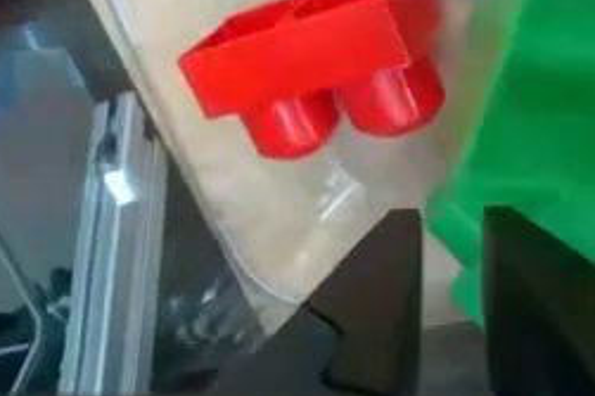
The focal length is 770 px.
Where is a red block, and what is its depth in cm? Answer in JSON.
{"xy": [325, 50], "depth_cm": 18.8}
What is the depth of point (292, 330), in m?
0.068
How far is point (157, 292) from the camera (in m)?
0.242
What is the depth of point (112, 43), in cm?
25.8
